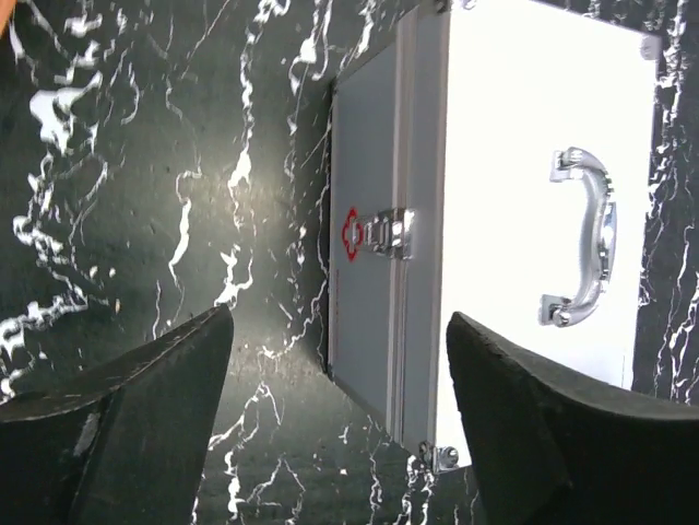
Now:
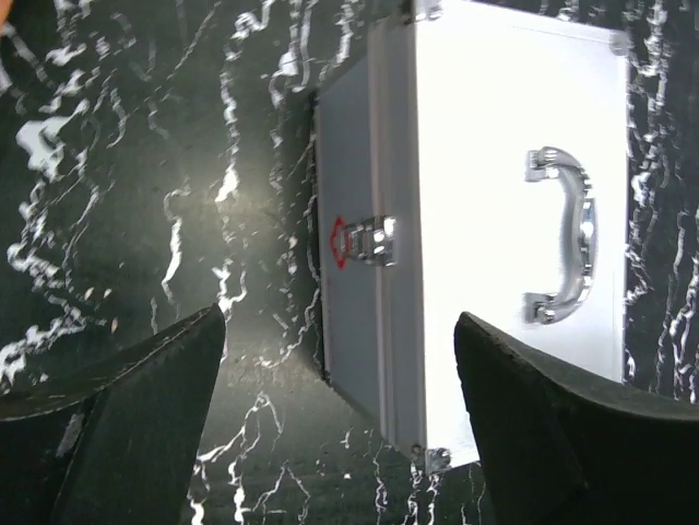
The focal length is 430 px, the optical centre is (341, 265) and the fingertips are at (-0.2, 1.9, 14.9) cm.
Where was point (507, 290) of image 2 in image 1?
[524, 292]
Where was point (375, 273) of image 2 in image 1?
[389, 267]
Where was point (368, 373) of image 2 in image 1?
[375, 367]
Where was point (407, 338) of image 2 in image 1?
[421, 334]
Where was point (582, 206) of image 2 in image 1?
[604, 209]
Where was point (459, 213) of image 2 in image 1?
[481, 210]
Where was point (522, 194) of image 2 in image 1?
[546, 194]
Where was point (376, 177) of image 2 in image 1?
[396, 169]
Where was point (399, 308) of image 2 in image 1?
[413, 303]
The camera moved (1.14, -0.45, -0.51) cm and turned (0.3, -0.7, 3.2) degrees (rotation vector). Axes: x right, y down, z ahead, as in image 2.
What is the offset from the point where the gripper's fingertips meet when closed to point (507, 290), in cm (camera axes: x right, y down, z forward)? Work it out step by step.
In image 1: (524, 292)
Lens distortion: small
Corrected for the turn = (524, 292) rotated by (-0.3, 0.7, -3.2) degrees = (532, 284)
Disparity in x = 532 - 507 = 25 px
Pixels from centre = 532 - 341 = 191 px
Depth = (focal length * move right - pixels from centre * move ahead) / disparity = (430 * 1.14 - 191 * (-0.51)) / 25 = (490.2 - (-97.41)) / 25 = 587.61 / 25 = 23.5 cm
Right of the camera = (x - centre x) * depth / focal length = (507 - 341) * 23.5 / 430 = 9.1 cm
Down from the camera = (y - centre y) * depth / focal length = (290 - 265) * 23.5 / 430 = 1.4 cm
From the fingertips = (right, down, depth) - fingertips = (9.1, 1.4, 23.5) - (-0.2, 1.9, 14.9) = (9.3, -0.5, 8.6) cm
Between the fingers? no
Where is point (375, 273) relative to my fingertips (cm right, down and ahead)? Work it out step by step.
In image 1: (389, 267)
Lens distortion: small
Corrected for the turn = (389, 267) rotated by (-0.3, 0.7, -3.2) degrees = (394, 266)
Disparity in x = 394 - 375 = 19 px
Pixels from centre = 394 - 341 = 53 px
Depth = (focal length * move right - pixels from centre * move ahead) / disparity = (430 * 1.14 - 53 * (-0.51)) / 19 = (490.2 - (-27.03)) / 19 = 517.23 / 19 = 27.2 cm
Right of the camera = (x - centre x) * depth / focal length = (375 - 341) * 27.2 / 430 = 2.2 cm
Down from the camera = (y - centre y) * depth / focal length = (273 - 265) * 27.2 / 430 = 0.5 cm
From the fingertips = (right, down, depth) - fingertips = (2.2, 0.5, 27.2) - (-0.2, 1.9, 14.9) = (2.4, -1.4, 12.3) cm
Between the fingers? no
